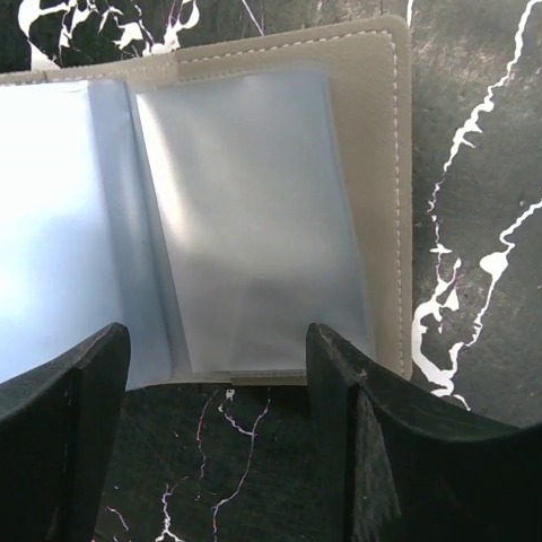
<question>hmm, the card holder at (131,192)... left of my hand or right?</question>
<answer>left</answer>
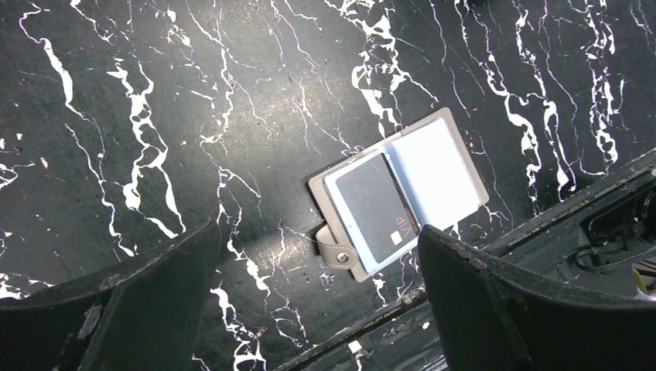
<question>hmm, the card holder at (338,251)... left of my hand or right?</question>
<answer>right</answer>
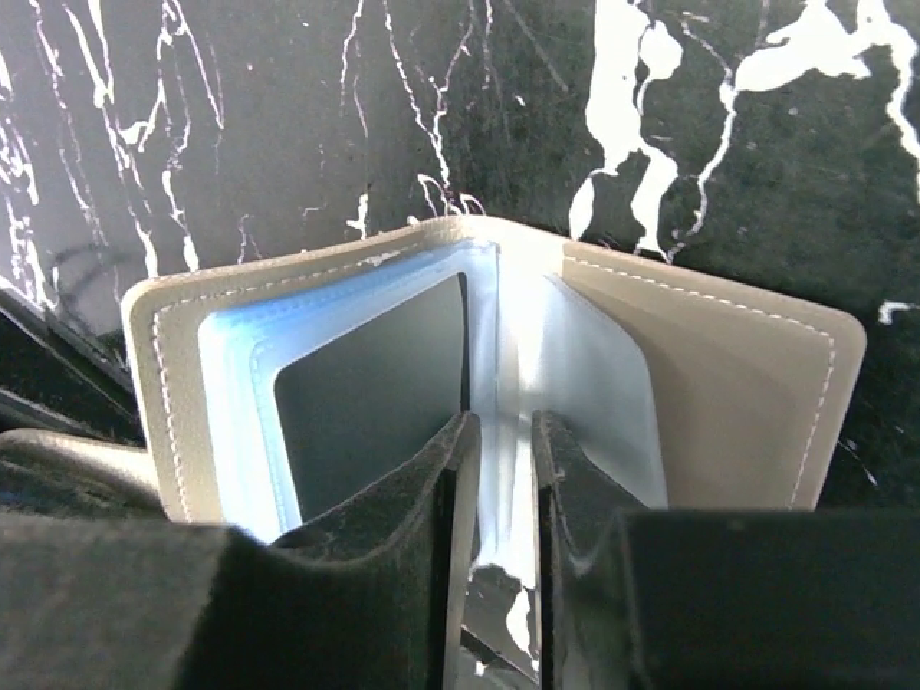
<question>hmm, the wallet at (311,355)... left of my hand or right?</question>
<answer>left</answer>
